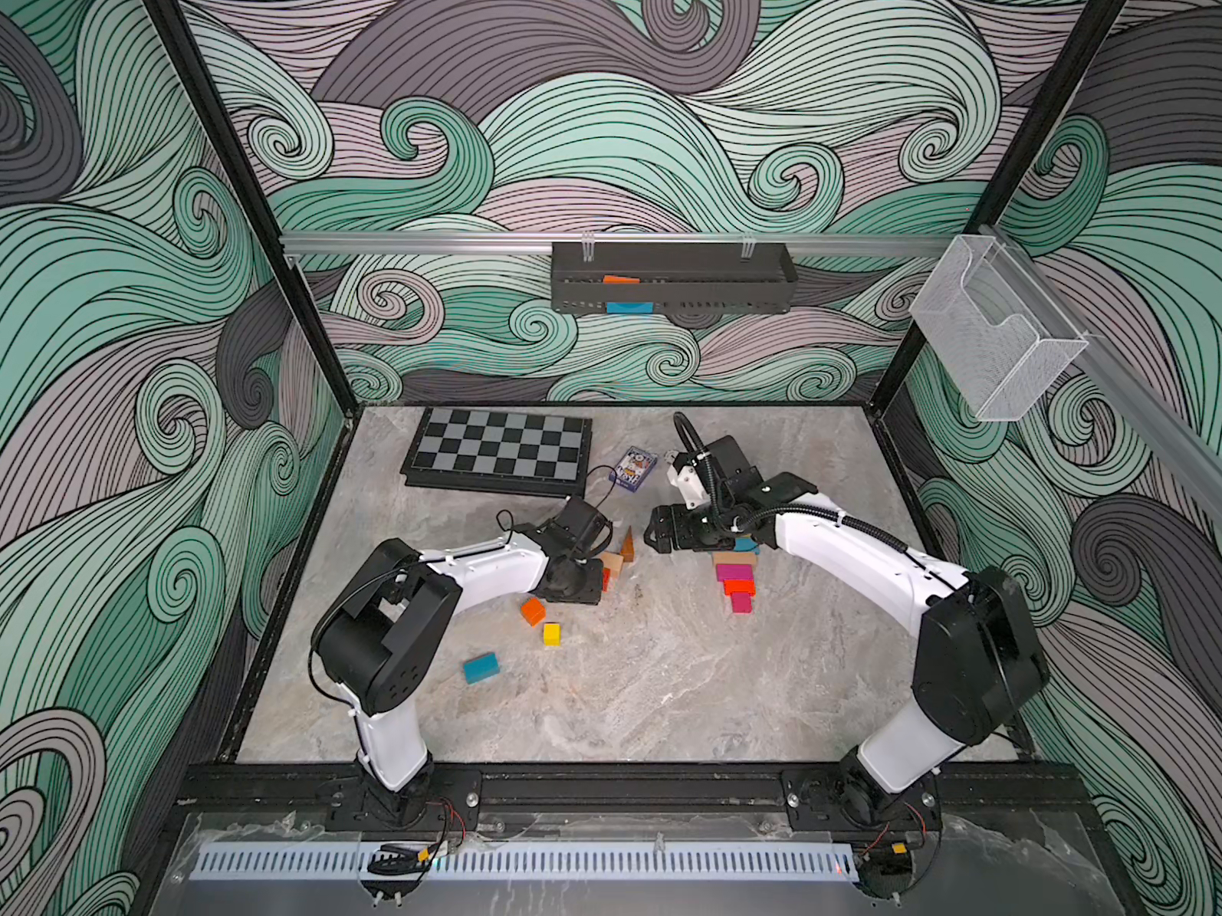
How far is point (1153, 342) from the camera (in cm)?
67.3
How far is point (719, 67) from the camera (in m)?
0.787
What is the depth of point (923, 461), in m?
1.121
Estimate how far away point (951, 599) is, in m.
0.468
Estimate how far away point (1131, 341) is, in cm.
69.9
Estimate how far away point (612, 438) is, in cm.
118.4
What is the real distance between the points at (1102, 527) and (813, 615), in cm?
40.0
